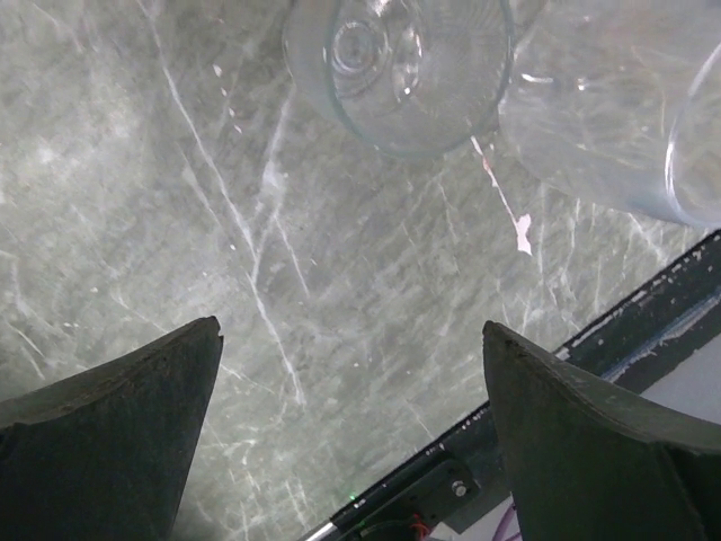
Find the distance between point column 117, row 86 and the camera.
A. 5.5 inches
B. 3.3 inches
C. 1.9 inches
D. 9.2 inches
D. 9.2 inches
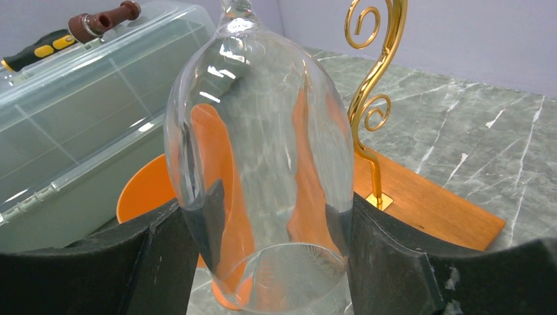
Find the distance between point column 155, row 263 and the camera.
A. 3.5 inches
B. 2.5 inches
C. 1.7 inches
A. 3.5 inches
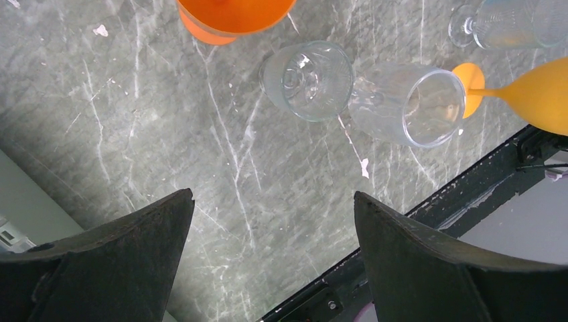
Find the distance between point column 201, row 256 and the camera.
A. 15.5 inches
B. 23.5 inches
A. 15.5 inches
